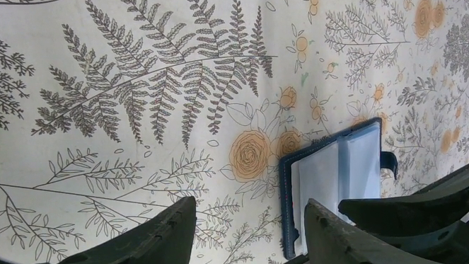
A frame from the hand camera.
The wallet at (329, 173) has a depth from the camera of 28 cm.
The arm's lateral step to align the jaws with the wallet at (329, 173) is 7 cm right.
